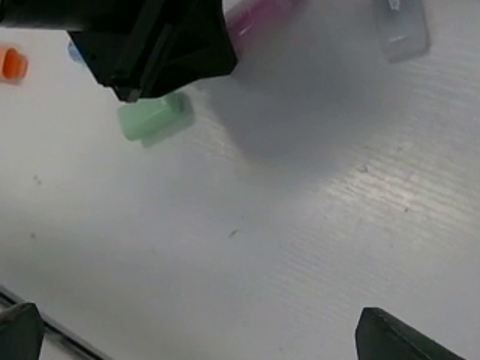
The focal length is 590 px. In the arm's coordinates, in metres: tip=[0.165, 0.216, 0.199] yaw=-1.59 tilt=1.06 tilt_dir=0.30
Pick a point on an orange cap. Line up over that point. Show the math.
Orange cap: at (0, 62)
Where the gripper would land: (380, 315)
Offset right in the image ≈ -0.265 m
Offset up in the image ≈ 0.182 m
Image right, in the arm's axes = (cos(yaw), sin(yaw)) = (cos(-1.59), sin(-1.59)) = (-0.019, -1.000)
Image up, in the arm's axes = (-sin(yaw), cos(yaw)) = (1.000, -0.019)
Move = offset right * image right + offset up * image up = -0.265 * (-0.019, -1.000) + 0.182 * (1.000, -0.019) = (0.187, 0.262) m
Goal = tip + move = (0.165, 0.216) + (0.187, 0.262) = (0.352, 0.478) m
Distance to move = sqrt(0.187^2 + 0.262^2) = 0.322 m
Already lined up (within 0.02 m)? 0.322 >= 0.02, so no
